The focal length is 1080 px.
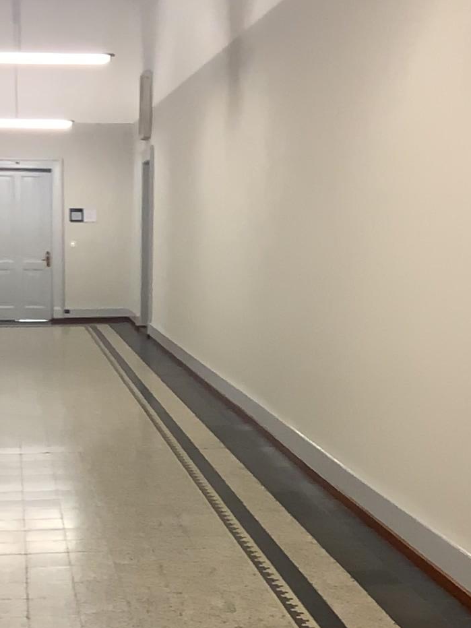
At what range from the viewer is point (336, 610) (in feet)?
13.7

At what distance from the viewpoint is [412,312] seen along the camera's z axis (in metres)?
5.05

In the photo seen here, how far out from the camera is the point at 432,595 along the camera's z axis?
14.5ft

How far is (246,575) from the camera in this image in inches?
180

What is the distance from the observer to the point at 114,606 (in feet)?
13.6

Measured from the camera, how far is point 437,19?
482cm

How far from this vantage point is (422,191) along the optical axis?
497 cm

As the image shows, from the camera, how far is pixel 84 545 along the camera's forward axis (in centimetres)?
488
